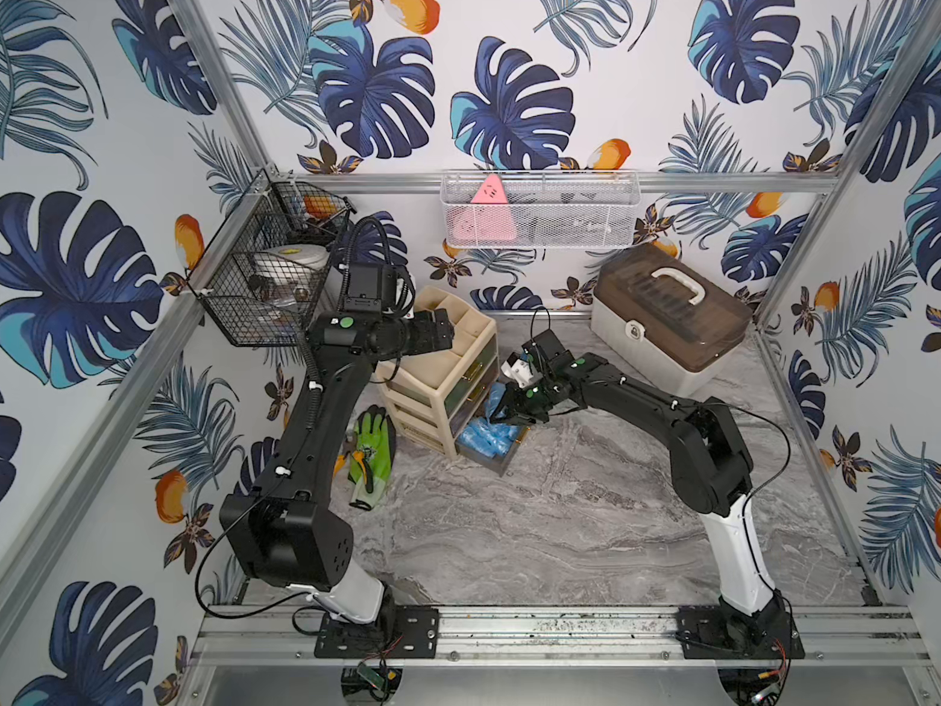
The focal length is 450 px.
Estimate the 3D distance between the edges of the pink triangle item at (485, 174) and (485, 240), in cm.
12.9
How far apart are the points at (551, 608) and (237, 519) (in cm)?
56.6
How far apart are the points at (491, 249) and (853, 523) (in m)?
1.003
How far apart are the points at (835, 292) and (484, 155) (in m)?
0.809
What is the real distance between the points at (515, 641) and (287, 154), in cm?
103.0
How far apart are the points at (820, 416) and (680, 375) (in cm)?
36.4
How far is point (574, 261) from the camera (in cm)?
116.3
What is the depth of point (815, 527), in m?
0.879
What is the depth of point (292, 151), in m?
0.918
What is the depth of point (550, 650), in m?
0.752
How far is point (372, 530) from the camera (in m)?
0.875
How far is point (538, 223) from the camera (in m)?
0.972
